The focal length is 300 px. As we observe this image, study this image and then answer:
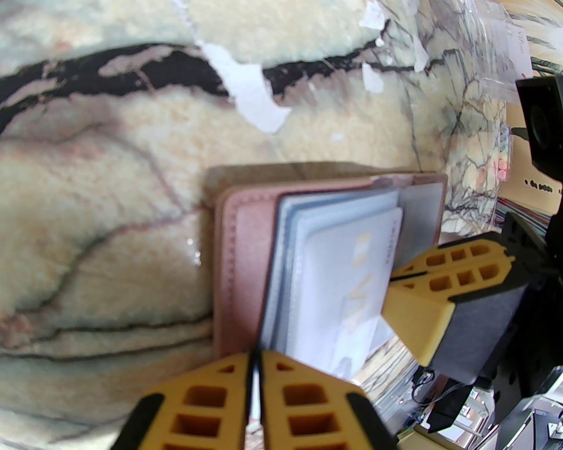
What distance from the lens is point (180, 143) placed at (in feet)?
0.208

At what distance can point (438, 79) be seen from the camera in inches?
5.25

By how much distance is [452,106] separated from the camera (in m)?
0.154

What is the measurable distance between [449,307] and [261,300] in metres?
0.071

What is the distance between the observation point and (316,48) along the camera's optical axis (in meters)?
0.078

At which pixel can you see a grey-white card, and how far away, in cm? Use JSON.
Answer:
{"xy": [342, 281], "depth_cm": 9.3}

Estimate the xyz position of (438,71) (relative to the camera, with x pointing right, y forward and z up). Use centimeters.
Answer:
(11.1, 13.3, 8.7)

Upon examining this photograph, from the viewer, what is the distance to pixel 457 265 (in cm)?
10.2

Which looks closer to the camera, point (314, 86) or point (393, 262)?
point (314, 86)

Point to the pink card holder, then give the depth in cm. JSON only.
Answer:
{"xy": [242, 264], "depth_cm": 7.5}

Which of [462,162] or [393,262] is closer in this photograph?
[393,262]

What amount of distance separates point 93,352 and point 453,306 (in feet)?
0.386

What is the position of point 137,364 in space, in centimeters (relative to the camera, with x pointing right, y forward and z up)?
(-3.3, 7.0, -4.2)

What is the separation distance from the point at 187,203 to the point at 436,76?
0.160 m

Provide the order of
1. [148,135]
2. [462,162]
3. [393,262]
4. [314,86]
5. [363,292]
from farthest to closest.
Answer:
[462,162], [393,262], [363,292], [314,86], [148,135]

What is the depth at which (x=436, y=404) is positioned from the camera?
1.738ft

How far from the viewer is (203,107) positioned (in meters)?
0.064

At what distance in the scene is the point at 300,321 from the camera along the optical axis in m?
0.086
